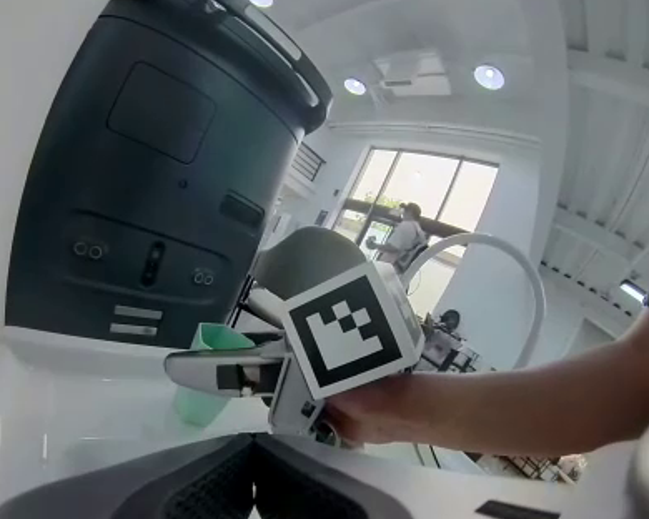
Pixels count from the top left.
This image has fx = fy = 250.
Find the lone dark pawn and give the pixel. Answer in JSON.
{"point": null}
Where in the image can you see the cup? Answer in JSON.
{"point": [198, 410]}
